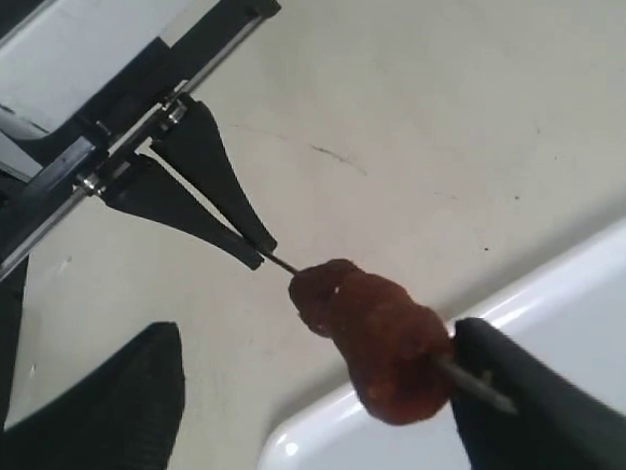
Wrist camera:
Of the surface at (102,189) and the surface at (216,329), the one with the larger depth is the surface at (216,329).
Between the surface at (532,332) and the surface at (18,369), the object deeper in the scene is the surface at (18,369).
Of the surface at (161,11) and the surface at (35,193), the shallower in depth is the surface at (161,11).
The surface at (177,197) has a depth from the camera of 20.5 centimeters.
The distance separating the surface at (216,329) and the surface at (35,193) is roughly 20.0 centimeters.
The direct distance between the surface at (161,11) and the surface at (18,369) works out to 43.5 centimeters.
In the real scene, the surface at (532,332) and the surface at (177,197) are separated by 17.7 centimeters, point to point.
